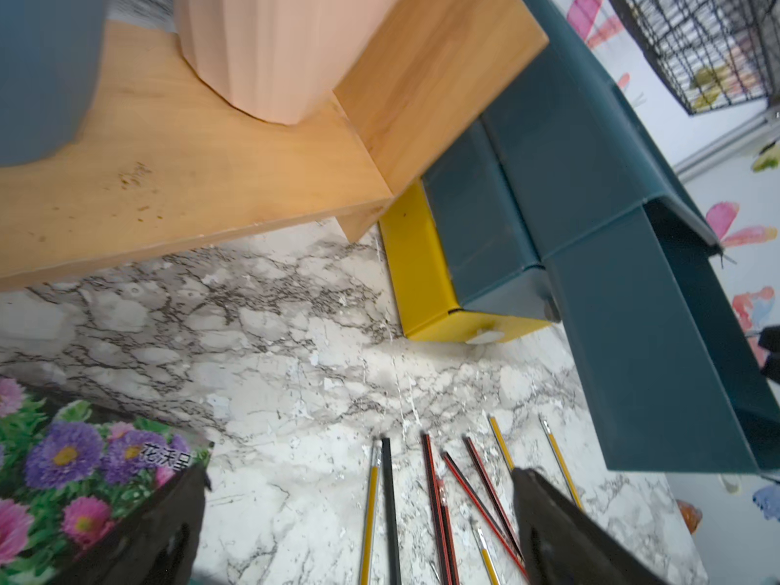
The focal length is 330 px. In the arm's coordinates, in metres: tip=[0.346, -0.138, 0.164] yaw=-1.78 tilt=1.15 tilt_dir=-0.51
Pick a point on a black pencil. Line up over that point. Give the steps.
Black pencil: at (386, 441)
Going straight down, the gripper lands at: (221, 510)
Offset right in the image ≈ 0.123 m
Offset up in the image ≈ 0.049 m
Image right, in the arm's axes = (cos(yaw), sin(yaw)) = (cos(-1.78), sin(-1.78)) = (-0.208, -0.978)
Image up, in the arm's axes = (-sin(yaw), cos(yaw)) = (0.978, -0.208)
Move = offset right · image right + offset up · image up = 0.123 · (-0.208, -0.978) + 0.049 · (0.978, -0.208) = (0.022, -0.130) m
Goal = tip + move = (0.346, -0.138) + (0.022, -0.130) = (0.368, -0.268) m
Distance to move = √(0.022² + (-0.130)²) = 0.132 m
Lined up to begin with (within 0.02 m)? 0.132 ≥ 0.02, so no
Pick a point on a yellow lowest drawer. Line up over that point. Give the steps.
Yellow lowest drawer: at (435, 320)
Going straight down, the gripper lands at: (221, 510)
Offset right in the image ≈ 0.148 m
Offset up in the image ≈ 0.144 m
Image right, in the arm's axes = (cos(yaw), sin(yaw)) = (cos(-1.78), sin(-1.78)) = (-0.208, -0.978)
Image up, in the arm's axes = (-sin(yaw), cos(yaw)) = (0.978, -0.208)
Move = offset right · image right + offset up · image up = 0.148 · (-0.208, -0.978) + 0.144 · (0.978, -0.208) = (0.110, -0.175) m
Goal = tip + move = (0.346, -0.138) + (0.110, -0.175) = (0.456, -0.313) m
Distance to move = √(0.110² + (-0.175)²) = 0.207 m
Lined up to begin with (within 0.02 m)? 0.207 ≥ 0.02, so no
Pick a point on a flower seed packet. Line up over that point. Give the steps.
Flower seed packet: at (38, 466)
Going straight down, the gripper lands at: (221, 510)
Offset right in the image ≈ -0.091 m
Offset up in the image ≈ 0.013 m
Image right, in the arm's axes = (cos(yaw), sin(yaw)) = (cos(-1.78), sin(-1.78)) = (-0.208, -0.978)
Image up, in the arm's axes = (-sin(yaw), cos(yaw)) = (0.978, -0.208)
Move = offset right · image right + offset up · image up = -0.091 · (-0.208, -0.978) + 0.013 · (0.978, -0.208) = (0.032, 0.086) m
Goal = tip + move = (0.346, -0.138) + (0.032, 0.086) = (0.378, -0.052) m
Distance to move = √(0.032² + 0.086²) = 0.092 m
Lined up to begin with (within 0.02 m)? 0.092 ≥ 0.02, so no
